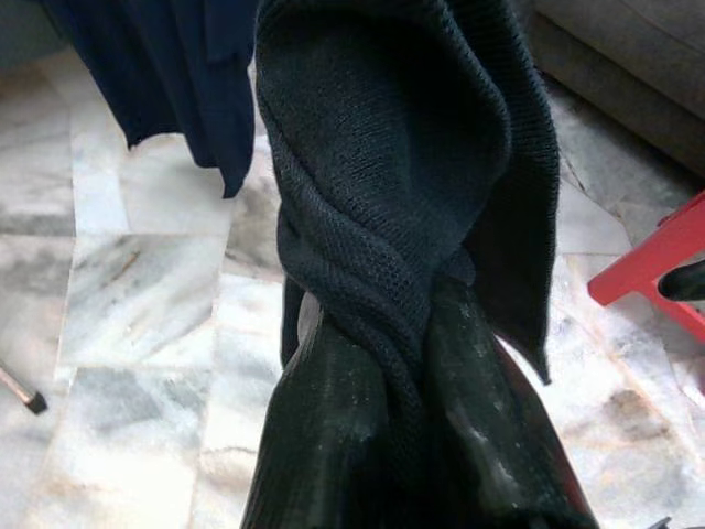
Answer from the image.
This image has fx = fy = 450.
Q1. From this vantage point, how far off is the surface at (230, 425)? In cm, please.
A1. Roughly 77.9 cm

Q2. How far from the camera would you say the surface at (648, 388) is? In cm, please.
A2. Roughly 84.0 cm

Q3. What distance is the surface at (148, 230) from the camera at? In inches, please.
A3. Roughly 38.5 in

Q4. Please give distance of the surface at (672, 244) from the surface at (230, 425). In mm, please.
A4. Roughly 852 mm

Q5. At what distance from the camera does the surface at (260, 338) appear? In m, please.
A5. Roughly 0.860 m

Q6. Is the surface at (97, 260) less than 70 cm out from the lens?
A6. No

